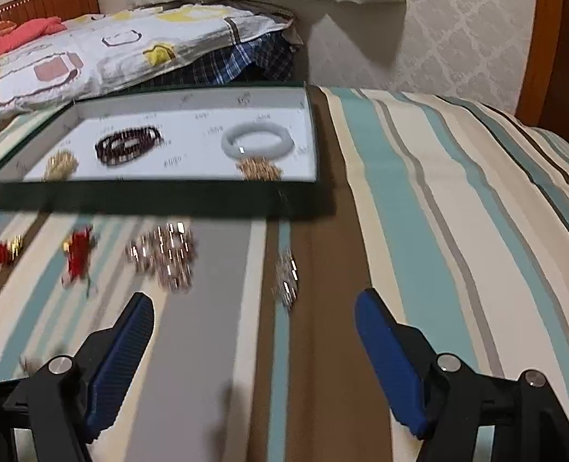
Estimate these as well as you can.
### Please report the distance between the lens and pixel [295, 317]. [m] Use a full sentence.
The scene depth at pixel [295, 317] is 0.180 metres.

### If you measured from the camera, would pixel [51, 317] or pixel [401, 442] be closer? Use a full sentence.
Of pixel [51, 317] and pixel [401, 442], the shallower in depth is pixel [401, 442].

### What's the depth of pixel [380, 154] in this frame in m? Use a full sentence.
Relative to the camera, pixel [380, 154] sits at a depth of 0.308 metres.

### closer one? pixel [276, 72] / pixel [63, 59]
Use a full sentence.
The nearer to the camera, of pixel [276, 72] and pixel [63, 59], is pixel [63, 59].

### What depth would a depth sensor at the camera report for pixel [303, 406] in m? Use a full sentence.
The picture puts pixel [303, 406] at a depth of 0.142 metres.

### How far from pixel [380, 154] is pixel [295, 317] in m? Use a full sentence.
Measured point to point, pixel [295, 317] and pixel [380, 154] are 0.197 metres apart.

### How far are pixel [276, 72] and pixel [63, 59] from each other in m? Use a full sentence.
Pixel [276, 72] and pixel [63, 59] are 0.659 metres apart.

